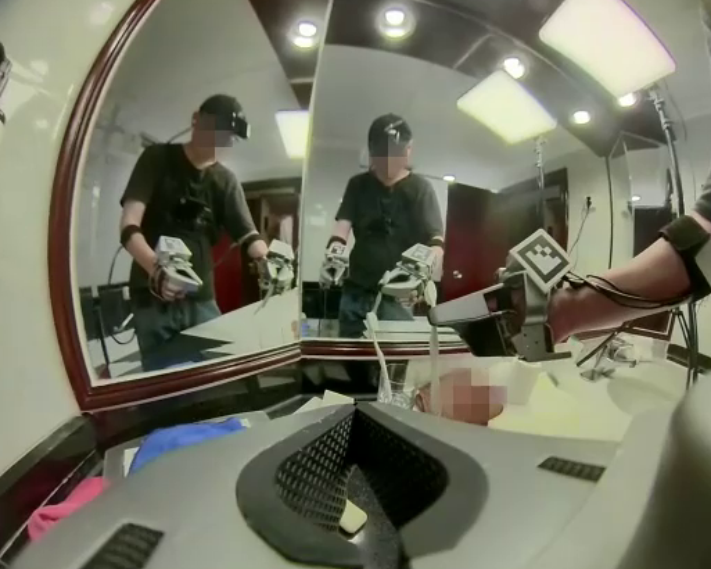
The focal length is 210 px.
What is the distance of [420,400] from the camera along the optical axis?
398 mm

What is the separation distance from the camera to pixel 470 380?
0.414 m

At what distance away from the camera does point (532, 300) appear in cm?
19.9

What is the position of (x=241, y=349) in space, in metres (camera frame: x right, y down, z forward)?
(-0.193, 0.108, 0.319)

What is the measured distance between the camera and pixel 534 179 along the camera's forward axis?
4.884ft

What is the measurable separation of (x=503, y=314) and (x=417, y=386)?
291 mm

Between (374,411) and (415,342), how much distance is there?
1.228ft

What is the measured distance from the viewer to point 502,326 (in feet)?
0.785

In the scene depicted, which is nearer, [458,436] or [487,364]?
[458,436]

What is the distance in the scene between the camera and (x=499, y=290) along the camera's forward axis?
0.233 meters

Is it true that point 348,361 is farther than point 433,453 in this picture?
Yes

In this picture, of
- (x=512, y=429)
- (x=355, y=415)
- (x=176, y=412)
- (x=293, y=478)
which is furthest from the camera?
(x=512, y=429)

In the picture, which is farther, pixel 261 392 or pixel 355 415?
pixel 261 392

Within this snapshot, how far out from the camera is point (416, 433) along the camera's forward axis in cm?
6.5

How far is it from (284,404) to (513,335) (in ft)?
1.378

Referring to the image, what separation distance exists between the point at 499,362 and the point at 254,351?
22.25 inches

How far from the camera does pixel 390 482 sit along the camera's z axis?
64 mm

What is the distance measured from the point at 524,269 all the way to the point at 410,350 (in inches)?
11.33

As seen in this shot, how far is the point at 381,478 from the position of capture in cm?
6.9

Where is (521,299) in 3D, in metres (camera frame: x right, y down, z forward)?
(0.200, 0.015, 0.214)

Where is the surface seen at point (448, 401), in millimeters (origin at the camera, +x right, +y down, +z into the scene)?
(195, 243, 379)

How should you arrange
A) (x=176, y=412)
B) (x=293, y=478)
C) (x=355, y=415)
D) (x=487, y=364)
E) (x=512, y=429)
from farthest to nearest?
(x=487, y=364) > (x=512, y=429) > (x=176, y=412) > (x=355, y=415) > (x=293, y=478)

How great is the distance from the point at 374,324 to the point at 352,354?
7.9 cm
